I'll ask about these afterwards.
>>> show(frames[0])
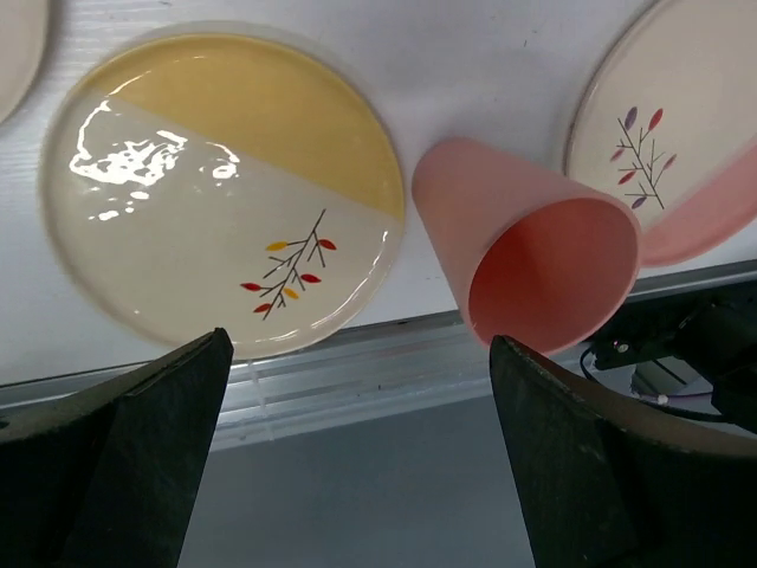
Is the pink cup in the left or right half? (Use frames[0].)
right
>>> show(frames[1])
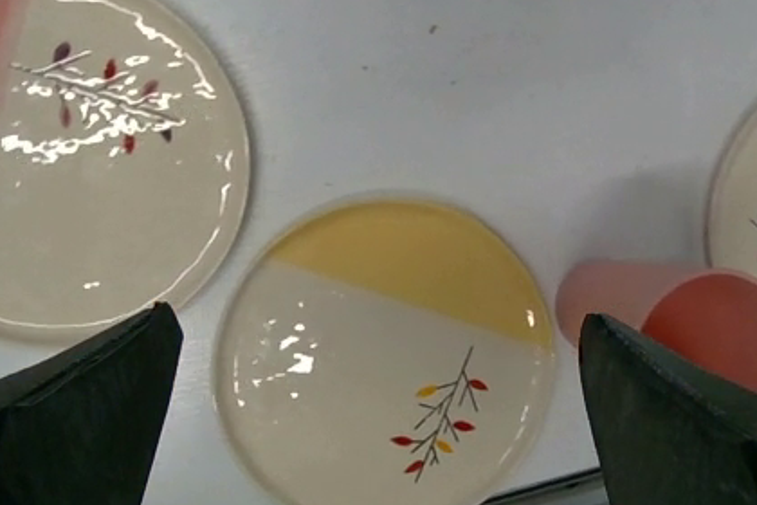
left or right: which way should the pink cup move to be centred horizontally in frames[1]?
left
